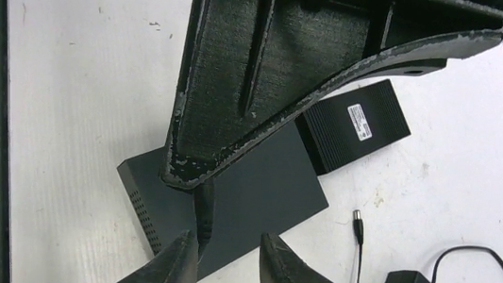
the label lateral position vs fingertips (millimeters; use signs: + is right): +126
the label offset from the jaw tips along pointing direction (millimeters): 243
